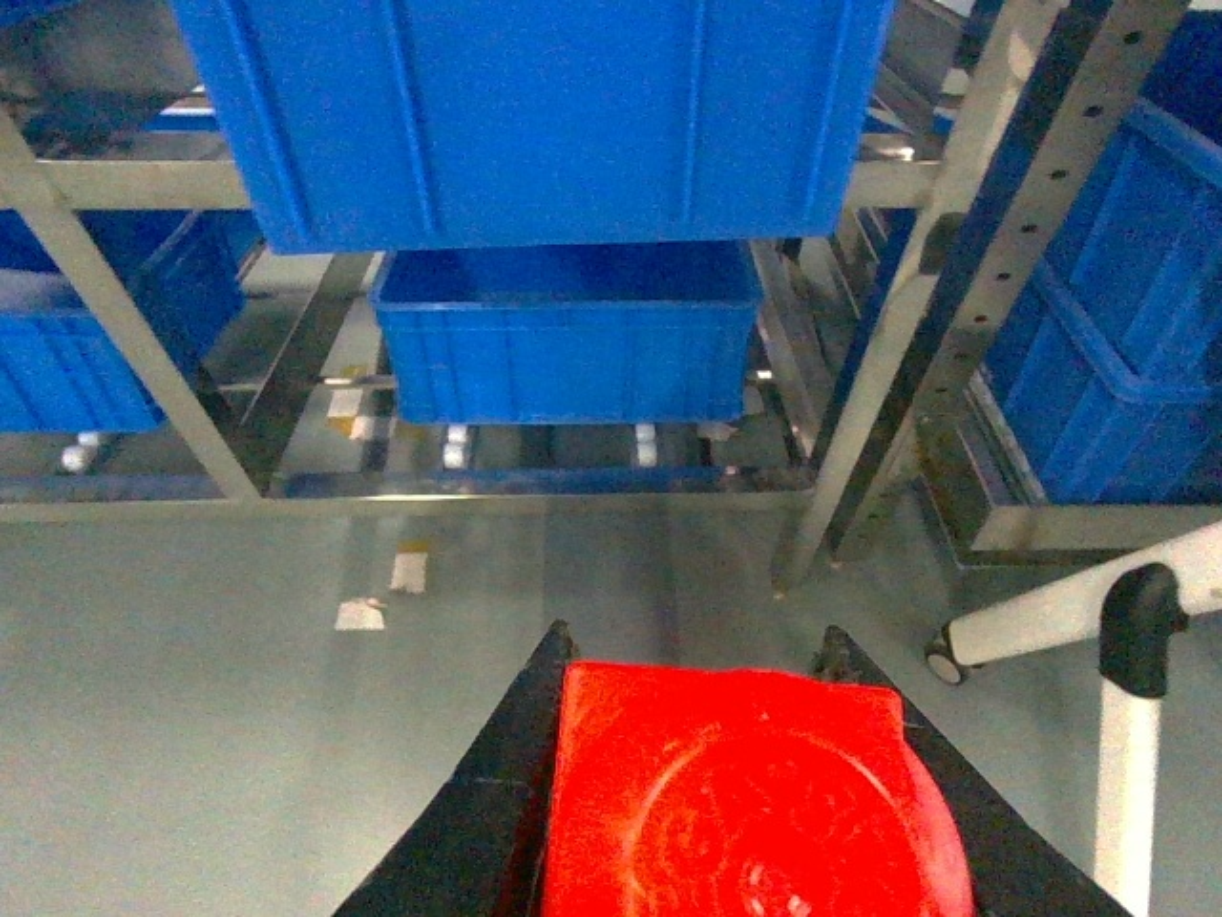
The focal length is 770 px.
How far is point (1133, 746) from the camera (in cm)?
64.6
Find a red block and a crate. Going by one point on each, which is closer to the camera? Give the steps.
Red block: pixel (757, 793), depth ~ 6.3 cm
Crate: pixel (634, 339), depth ~ 84.9 cm
Comparison: 6.3 < 84.9
Closer to the camera: red block
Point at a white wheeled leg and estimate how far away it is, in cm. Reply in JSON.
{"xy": [1131, 717], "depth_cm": 64.1}
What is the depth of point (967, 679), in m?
1.016
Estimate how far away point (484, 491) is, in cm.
86.9
